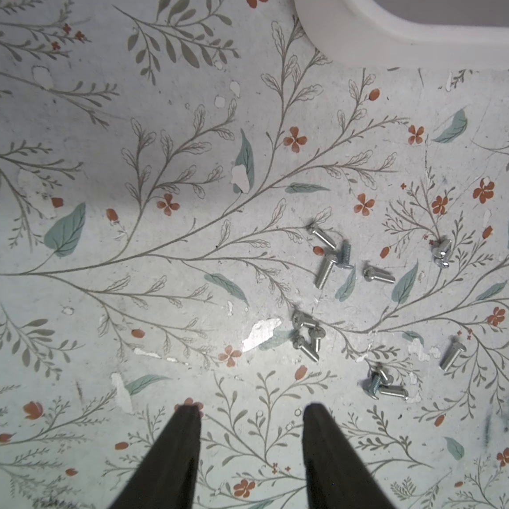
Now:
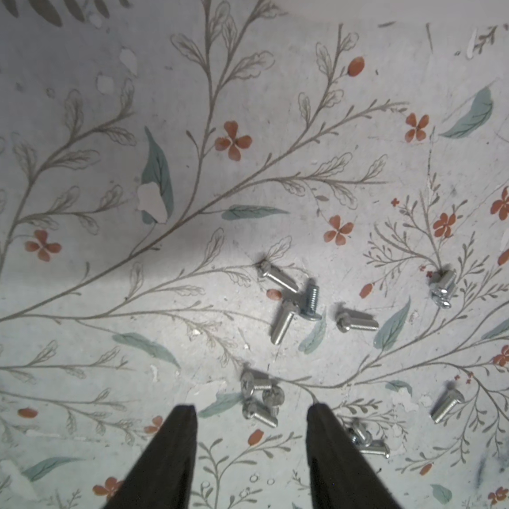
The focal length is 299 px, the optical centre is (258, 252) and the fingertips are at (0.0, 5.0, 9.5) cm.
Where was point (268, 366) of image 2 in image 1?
[312, 309]
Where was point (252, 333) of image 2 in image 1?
[302, 281]
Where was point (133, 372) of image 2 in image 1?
[215, 305]
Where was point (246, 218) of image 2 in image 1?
[301, 192]
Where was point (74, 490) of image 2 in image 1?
[160, 407]
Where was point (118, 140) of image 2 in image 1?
[223, 136]
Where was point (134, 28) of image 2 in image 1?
[240, 69]
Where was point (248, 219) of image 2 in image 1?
[302, 193]
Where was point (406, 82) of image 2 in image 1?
[407, 105]
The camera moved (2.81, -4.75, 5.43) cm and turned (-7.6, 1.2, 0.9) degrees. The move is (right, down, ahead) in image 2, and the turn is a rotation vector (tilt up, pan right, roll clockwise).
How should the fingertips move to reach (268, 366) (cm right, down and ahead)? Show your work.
In image 1: (312, 309)
Lens distortion: small
Without the rotation = (312, 309) rotated by (7.6, -1.2, -0.9) degrees = (305, 268)
Shift in y = 268 − 366 = -98 px
Pixels from centre = 268 − 252 = 16 px
Depth = (focal length × move down − pixels from centre × move ahead) / shift = (299 × (-4.75) − 16 × 5.43) / (-98) = (-1420.25 − 86.88) / (-98) = -1507.13 / (-98) = 15.4 cm
Right of the camera ≈ 0.5 cm
Down from the camera ≈ 5.5 cm
Offset = (right, down, depth) − fingertips = (0.5, 5.5, 15.4) − (0.0, 5.0, 9.5) = (0.5, 0.5, 5.9) cm
Would closing now pinch that exact spot? no
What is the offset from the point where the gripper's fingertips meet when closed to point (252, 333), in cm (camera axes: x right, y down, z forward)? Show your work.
In image 1: (302, 281)
Lens distortion: small
Without the rotation = (302, 281) rotated by (7.6, -1.2, -0.9) degrees = (296, 241)
Shift in y = 241 − 333 = -92 px
Pixels from centre = 241 − 252 = -11 px
Depth = (focal length × move down − pixels from centre × move ahead) / shift = (299 × (-4.75) − (-11) × 5.43) / (-92) = (-1420.25 − (-59.73)) / (-92) = -1360.52 / (-92) = 14.8 cm
Right of the camera ≈ -0.3 cm
Down from the camera ≈ 3.8 cm
Offset = (right, down, depth) − fingertips = (-0.3, 3.8, 14.8) − (0.0, 5.0, 9.5) = (-0.3, -1.2, 5.3) cm
Would closing now pinch that exact spot? no
